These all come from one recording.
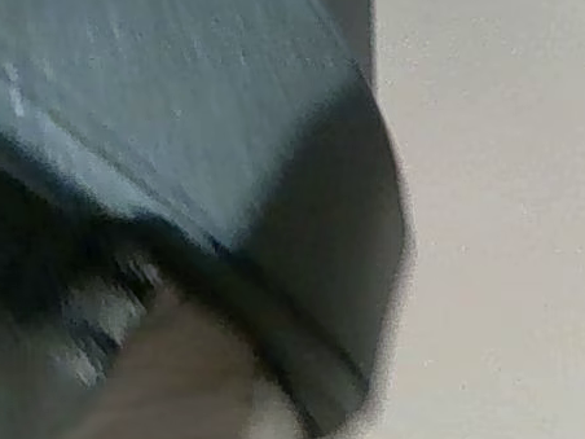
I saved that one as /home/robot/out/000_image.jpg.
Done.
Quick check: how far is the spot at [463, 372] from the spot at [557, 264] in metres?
About 0.089 m

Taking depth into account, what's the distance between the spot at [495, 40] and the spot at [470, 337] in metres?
About 0.178 m

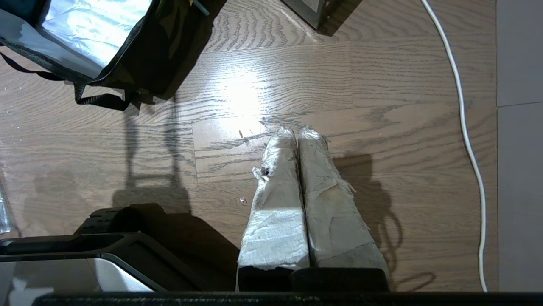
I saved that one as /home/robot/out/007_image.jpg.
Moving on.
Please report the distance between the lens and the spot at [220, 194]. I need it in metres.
About 0.573 m

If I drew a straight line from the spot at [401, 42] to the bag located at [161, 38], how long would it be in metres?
About 0.441 m

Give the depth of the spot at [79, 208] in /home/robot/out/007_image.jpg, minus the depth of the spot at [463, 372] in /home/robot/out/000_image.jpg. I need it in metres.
0.088 m

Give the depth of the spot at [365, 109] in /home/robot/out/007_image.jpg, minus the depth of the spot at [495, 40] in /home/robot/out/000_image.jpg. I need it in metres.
0.077 m

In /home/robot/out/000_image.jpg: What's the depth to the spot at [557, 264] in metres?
About 0.474 m

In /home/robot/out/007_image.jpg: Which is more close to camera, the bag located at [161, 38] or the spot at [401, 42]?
The bag located at [161, 38]

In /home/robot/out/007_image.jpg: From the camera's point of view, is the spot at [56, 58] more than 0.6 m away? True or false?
False

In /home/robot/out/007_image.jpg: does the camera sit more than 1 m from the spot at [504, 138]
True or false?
False

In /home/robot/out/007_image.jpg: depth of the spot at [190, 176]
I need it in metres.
About 0.574 m

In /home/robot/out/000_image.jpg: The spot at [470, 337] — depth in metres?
About 0.499 m

